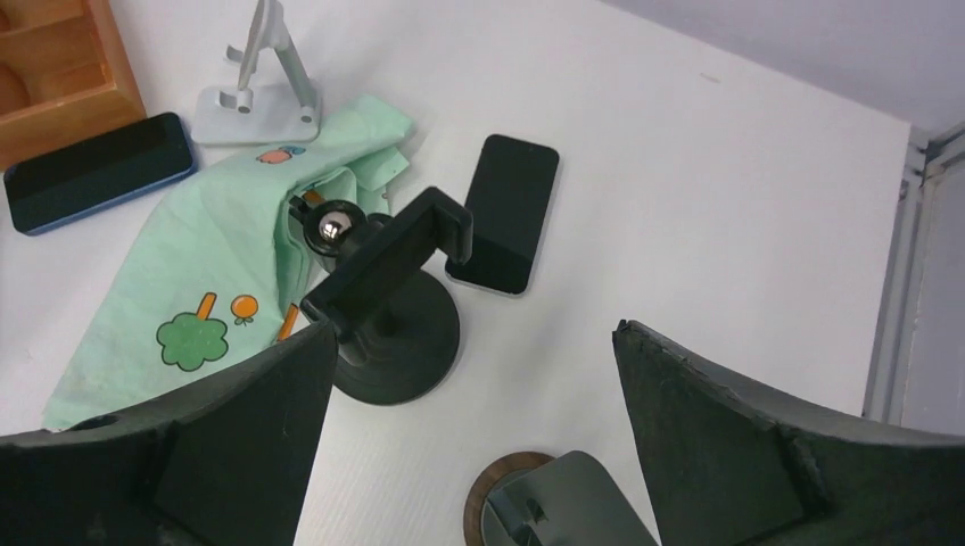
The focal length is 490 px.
Input: If I tell someone standing where the camera is to look left of the brown round disc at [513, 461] to find the phone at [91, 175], is that correct advice?
Output: yes
Input: If sunlight bounced off a mirror at the brown round disc and landed on the phone, which way in the frame would the reflected light travel, left or right?
Output: left
